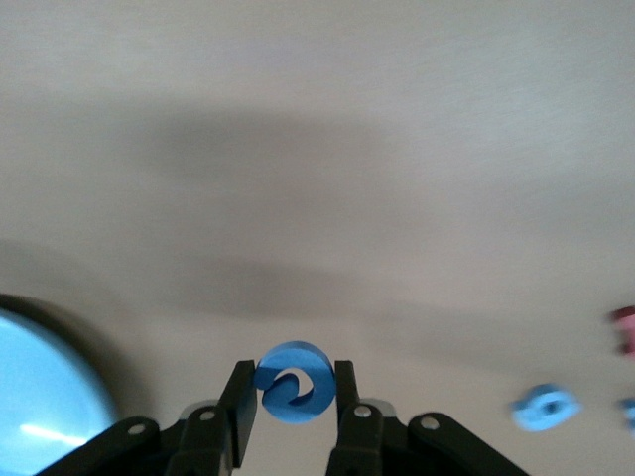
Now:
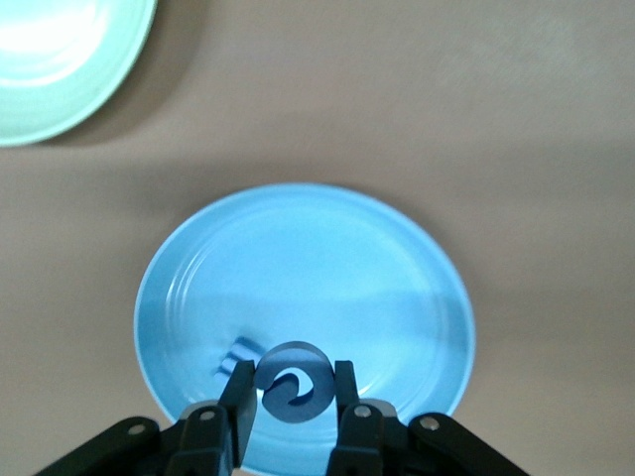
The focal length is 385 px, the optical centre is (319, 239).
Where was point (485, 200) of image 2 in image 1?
[118, 330]
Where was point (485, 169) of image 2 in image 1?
[116, 306]
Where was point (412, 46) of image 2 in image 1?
[52, 200]
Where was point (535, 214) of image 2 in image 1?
[158, 350]
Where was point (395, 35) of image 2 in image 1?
[39, 188]
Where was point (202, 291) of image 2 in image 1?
out of view
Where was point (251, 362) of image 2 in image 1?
on the gripper
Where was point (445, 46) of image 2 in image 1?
[79, 206]
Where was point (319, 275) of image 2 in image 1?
out of view
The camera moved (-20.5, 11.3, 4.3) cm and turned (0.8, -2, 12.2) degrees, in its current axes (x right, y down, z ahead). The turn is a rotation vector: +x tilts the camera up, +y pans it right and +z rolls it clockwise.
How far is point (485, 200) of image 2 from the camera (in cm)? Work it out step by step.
Match in image 1: (118, 330)
Lens distortion: small
Without the rotation = (118, 330) rotated by (-0.8, 2, -12.2) degrees = (158, 373)
Parallax in x = 158 - 485 = -327 px
Pixels from centre = 158 - 319 = -161 px
Depth = (focal length · move right - pixels from centre · move ahead) / parallax = (385 · (-20.5) - (-161) · 4.3) / (-327) = (-7892.5 - (-692.3)) / (-327) = -7200.2 / (-327) = 22.0 cm
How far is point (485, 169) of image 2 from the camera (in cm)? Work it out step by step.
Match in image 1: (116, 306)
Lens distortion: small
Without the rotation = (116, 306) rotated by (-0.8, 2, -12.2) degrees = (151, 350)
Parallax in x = 151 - 485 = -334 px
Pixels from centre = 151 - 319 = -168 px
Depth = (focal length · move right - pixels from centre · move ahead) / parallax = (385 · (-20.5) - (-168) · 4.3) / (-334) = (-7892.5 - (-722.4)) / (-334) = -7170.1 / (-334) = 21.5 cm
